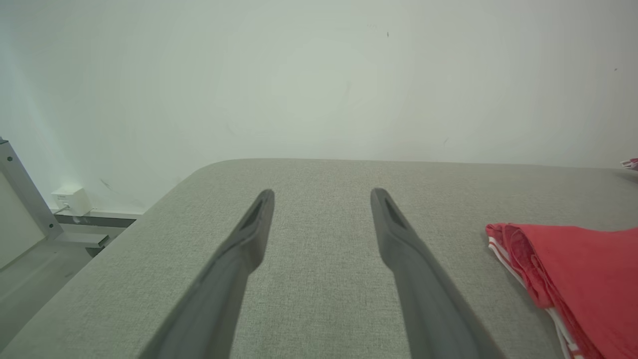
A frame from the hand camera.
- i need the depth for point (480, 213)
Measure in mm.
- 322 mm
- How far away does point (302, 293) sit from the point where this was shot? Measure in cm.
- 23.0 cm
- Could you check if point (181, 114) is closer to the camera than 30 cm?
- nope
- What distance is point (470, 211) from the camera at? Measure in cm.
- 32.7 cm
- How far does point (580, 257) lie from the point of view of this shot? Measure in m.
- 0.211 m
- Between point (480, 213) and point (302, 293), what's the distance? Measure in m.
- 0.258 m
